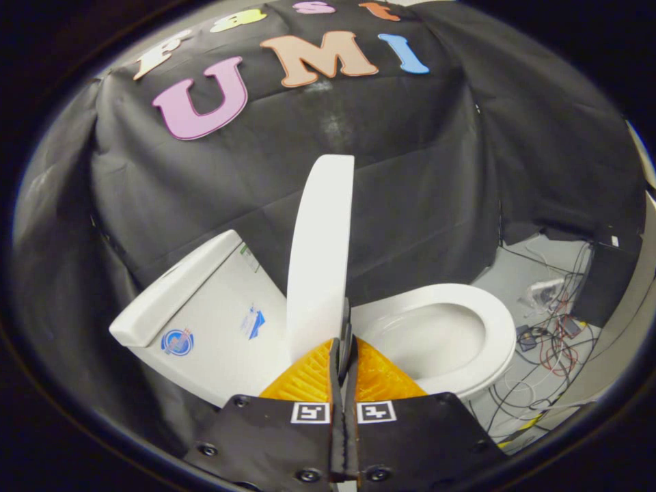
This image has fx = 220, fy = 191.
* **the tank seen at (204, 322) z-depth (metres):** 0.280
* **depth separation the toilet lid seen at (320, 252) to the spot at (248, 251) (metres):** 0.348
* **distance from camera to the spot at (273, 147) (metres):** 0.573
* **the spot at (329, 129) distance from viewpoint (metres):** 0.592
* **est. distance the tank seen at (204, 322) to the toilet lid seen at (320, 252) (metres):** 0.265
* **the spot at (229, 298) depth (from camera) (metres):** 0.357
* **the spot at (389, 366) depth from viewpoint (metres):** 0.095
